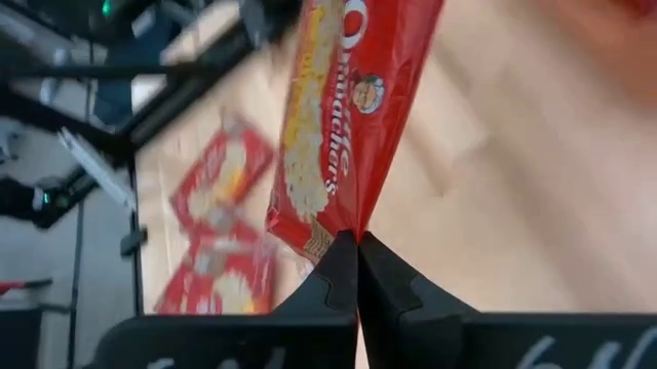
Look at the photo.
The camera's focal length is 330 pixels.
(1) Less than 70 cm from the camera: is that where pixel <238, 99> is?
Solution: yes
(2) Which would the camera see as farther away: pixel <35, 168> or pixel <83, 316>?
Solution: pixel <35, 168>
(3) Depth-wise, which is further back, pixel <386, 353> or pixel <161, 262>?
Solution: pixel <161, 262>
